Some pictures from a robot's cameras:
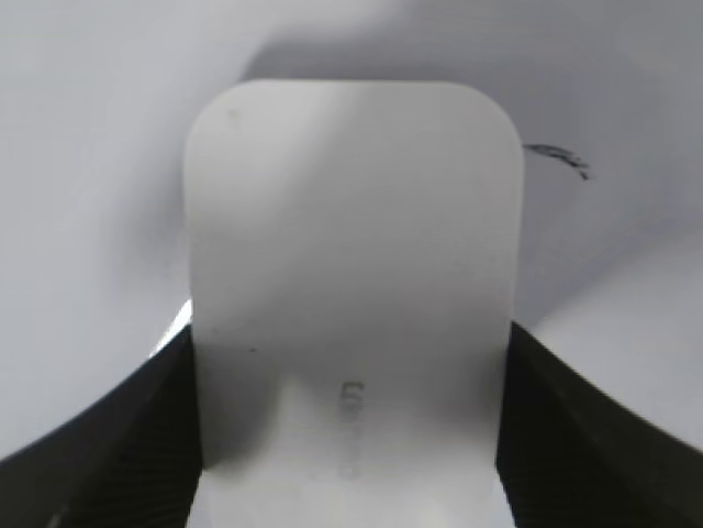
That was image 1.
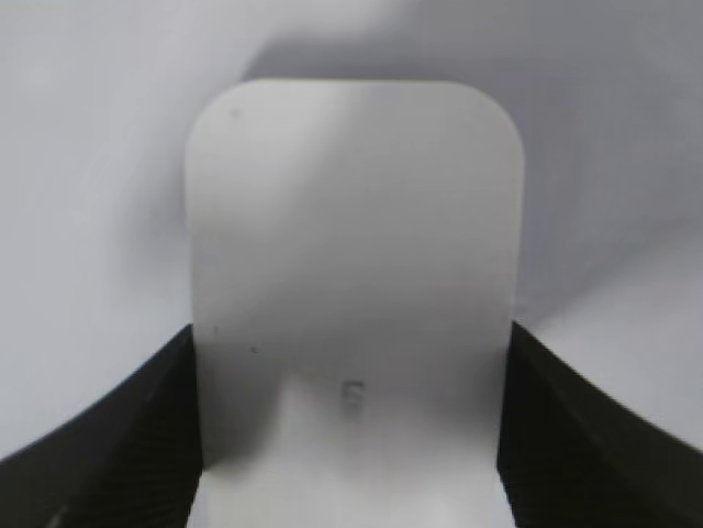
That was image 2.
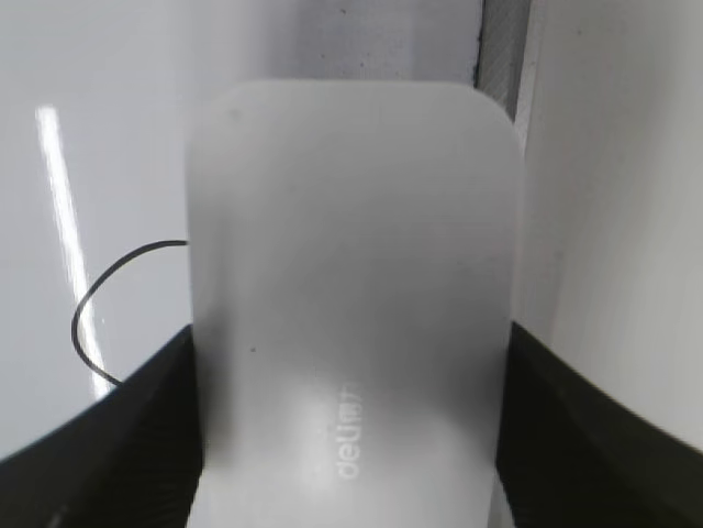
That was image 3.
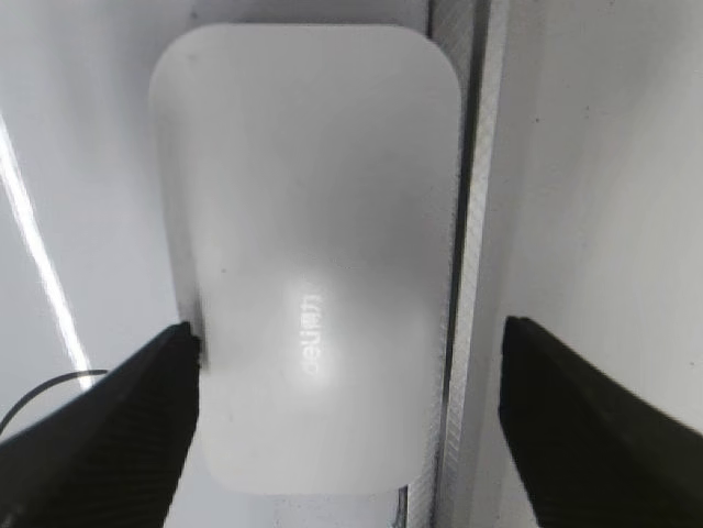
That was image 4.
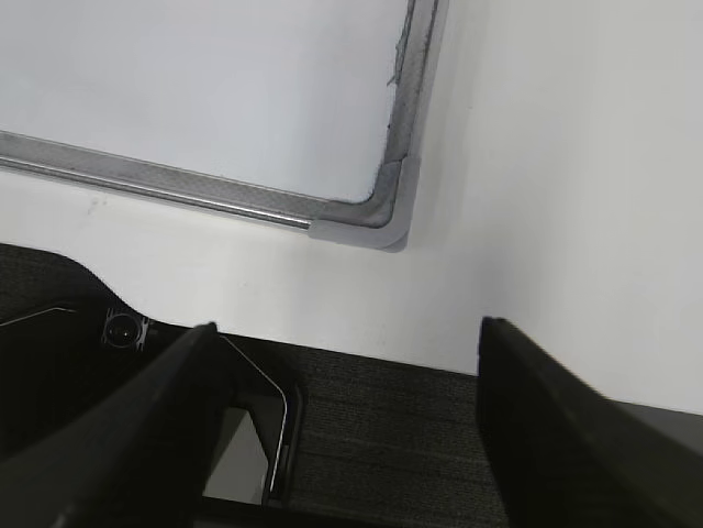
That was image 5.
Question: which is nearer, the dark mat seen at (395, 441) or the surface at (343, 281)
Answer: surface at (343, 281)

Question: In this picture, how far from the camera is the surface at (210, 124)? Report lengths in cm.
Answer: 26.9

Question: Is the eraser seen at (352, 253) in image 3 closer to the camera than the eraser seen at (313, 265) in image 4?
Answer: yes

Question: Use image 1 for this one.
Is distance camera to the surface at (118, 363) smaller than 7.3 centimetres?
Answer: no

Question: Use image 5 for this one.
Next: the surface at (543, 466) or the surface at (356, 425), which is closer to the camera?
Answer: surface at (543, 466)

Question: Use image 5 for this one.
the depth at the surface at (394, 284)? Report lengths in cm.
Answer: 27.1

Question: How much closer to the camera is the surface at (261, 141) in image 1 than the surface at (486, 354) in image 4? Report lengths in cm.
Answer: 8.3

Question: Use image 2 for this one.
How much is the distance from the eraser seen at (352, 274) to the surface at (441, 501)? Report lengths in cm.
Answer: 5.2

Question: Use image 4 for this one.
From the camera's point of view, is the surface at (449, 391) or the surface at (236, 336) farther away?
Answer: surface at (449, 391)

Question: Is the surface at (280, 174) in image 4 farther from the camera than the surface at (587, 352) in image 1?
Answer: no

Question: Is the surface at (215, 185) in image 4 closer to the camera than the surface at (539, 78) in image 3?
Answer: yes

